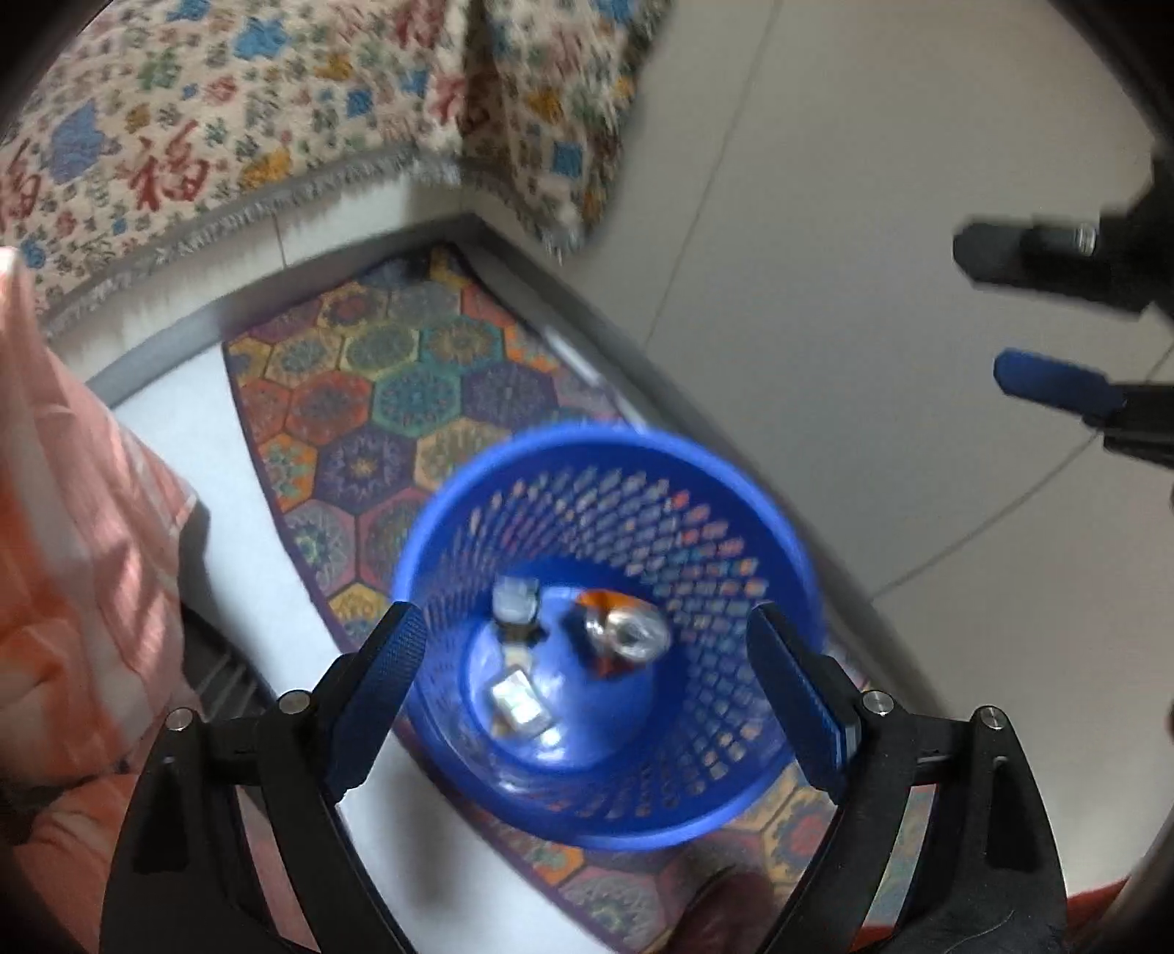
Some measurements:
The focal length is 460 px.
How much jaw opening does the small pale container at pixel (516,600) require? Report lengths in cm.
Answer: Approx. 4.4 centimeters.
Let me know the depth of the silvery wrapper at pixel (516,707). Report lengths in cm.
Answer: Approx. 38.6 centimeters.
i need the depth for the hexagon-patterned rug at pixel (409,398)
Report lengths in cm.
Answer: Approx. 61.4 centimeters.
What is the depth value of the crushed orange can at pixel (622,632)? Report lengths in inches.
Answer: Approx. 15.7 inches.
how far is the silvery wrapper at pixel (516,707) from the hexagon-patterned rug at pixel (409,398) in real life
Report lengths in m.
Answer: Approx. 0.446 meters.
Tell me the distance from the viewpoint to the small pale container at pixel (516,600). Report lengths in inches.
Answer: Approx. 16.5 inches.
